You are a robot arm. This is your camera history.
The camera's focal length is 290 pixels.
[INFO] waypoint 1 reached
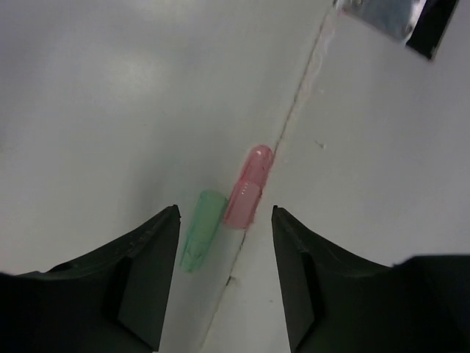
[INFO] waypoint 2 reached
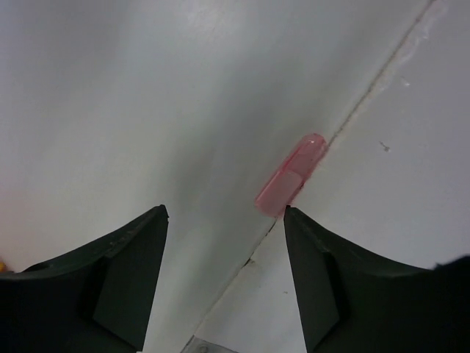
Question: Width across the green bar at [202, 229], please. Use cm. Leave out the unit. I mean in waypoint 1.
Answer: 2.6

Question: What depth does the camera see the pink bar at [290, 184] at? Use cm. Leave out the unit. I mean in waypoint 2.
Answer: 25.3

